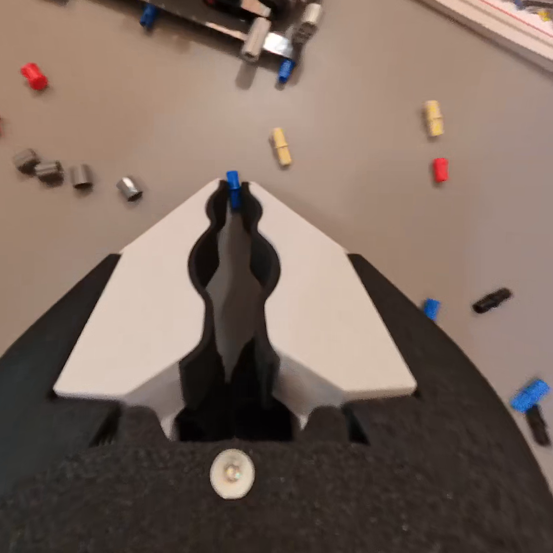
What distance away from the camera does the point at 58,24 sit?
135 mm

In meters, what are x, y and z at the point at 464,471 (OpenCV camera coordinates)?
(0.027, 0.028, 0.061)

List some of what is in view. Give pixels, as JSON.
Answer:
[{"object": "blue pin", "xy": [233, 186]}]

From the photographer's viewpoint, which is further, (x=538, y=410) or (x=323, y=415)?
(x=538, y=410)

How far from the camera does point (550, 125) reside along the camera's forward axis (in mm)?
176

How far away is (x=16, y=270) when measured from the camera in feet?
0.438

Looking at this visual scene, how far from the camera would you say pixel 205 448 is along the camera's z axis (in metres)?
0.056

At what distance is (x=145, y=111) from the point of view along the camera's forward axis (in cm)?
14.2

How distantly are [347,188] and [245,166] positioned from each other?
0.149 feet

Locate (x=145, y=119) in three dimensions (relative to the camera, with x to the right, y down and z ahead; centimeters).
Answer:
(-5.6, -6.7, 14.2)

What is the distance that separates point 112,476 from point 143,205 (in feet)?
0.368

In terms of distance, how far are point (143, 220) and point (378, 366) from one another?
10.8cm

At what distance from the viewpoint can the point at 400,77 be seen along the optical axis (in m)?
0.163

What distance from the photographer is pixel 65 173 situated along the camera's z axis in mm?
137

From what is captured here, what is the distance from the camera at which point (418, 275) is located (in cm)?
16.4

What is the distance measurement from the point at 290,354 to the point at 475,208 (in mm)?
136
